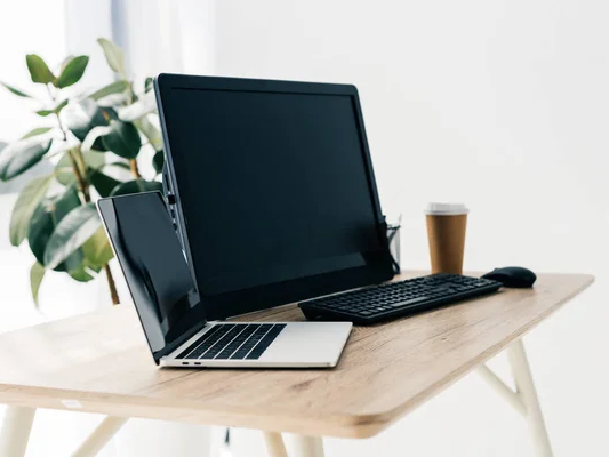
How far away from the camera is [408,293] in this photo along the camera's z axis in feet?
4.66

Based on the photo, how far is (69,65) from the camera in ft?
6.78

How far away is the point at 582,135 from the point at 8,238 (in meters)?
1.57

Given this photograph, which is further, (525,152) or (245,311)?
(525,152)

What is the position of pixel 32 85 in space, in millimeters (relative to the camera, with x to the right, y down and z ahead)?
(-735, -388, 2332)

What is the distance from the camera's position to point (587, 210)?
2383mm

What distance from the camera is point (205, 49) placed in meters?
2.76

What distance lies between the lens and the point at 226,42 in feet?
9.14

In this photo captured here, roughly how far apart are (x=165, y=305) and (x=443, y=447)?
1736 millimetres

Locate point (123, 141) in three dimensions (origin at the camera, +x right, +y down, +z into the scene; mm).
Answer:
(-423, -205, 2018)

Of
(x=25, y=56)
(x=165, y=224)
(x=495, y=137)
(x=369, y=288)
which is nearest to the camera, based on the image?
(x=165, y=224)

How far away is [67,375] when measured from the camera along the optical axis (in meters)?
0.95

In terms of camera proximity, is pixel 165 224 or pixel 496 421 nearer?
pixel 165 224

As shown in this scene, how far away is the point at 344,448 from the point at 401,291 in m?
1.40

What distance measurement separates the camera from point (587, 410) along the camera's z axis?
2.42 m

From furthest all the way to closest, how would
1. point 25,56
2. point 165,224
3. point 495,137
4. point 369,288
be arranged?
point 495,137, point 25,56, point 369,288, point 165,224

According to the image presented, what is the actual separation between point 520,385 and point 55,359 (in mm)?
1110

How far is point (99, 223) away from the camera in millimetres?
2006

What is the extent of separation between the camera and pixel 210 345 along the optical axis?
3.38 feet

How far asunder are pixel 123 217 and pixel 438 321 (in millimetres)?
482

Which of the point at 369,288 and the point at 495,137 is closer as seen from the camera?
the point at 369,288

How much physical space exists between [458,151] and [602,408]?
832mm

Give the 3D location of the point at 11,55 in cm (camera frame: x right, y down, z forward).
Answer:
(-77, -45, 226)
